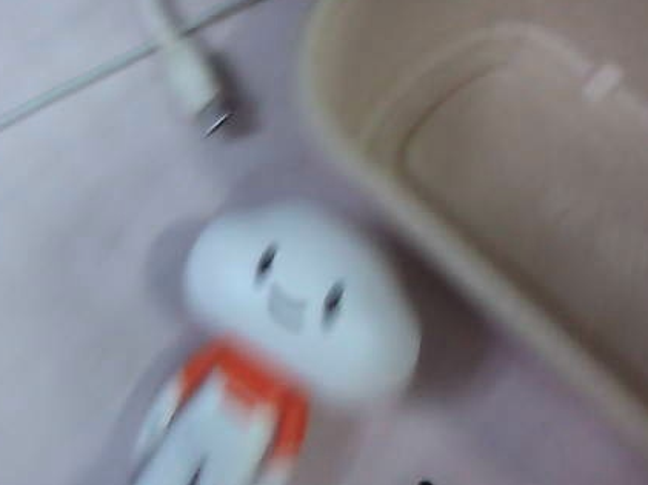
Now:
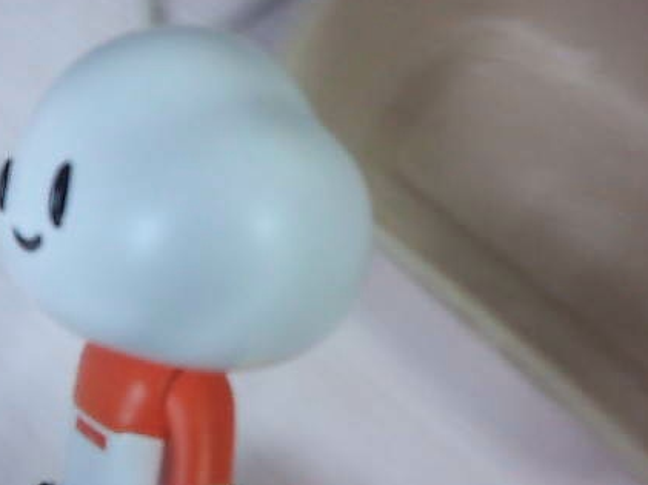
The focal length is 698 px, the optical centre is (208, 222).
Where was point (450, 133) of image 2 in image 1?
[466, 135]
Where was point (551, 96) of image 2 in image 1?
[575, 108]
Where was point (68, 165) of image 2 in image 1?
moved
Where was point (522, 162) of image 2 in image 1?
[542, 173]
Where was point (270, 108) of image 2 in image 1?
moved
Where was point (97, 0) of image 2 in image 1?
out of view
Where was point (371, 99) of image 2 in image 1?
[386, 90]
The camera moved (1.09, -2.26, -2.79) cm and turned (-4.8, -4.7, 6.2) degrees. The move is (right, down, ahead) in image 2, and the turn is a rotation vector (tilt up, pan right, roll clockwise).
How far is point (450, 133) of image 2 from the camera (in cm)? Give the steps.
In image 1: (466, 135)
Lens distortion: small
Corrected for the turn = (466, 135) rotated by (4.8, 4.7, -6.2) degrees = (523, 39)
Parallax in y = 39 - 133 = -94 px
Pixels from centre = 39 - 222 = -183 px
Depth = (focal length × move down - pixels from centre × move ahead) / parallax = (698 × (-2.26) - (-183) × (-2.79)) / (-94) = (-1577.48 - 510.57) / (-94) = -2088.05 / (-94) = 22.2 cm
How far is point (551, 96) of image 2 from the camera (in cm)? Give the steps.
In image 1: (575, 108)
Lens distortion: small
Corrected for the turn = (575, 108) rotated by (4.8, 4.7, -6.2) degrees = (641, -5)
Parallax in y = -5 - 96 = -101 px
Pixels from centre = -5 - 222 = -227 px
Depth = (focal length × move down - pixels from centre × move ahead) / parallax = (698 × (-2.26) - (-227) × (-2.79)) / (-101) = (-1577.48 - 633.33) / (-101) = -2210.81 / (-101) = 21.9 cm
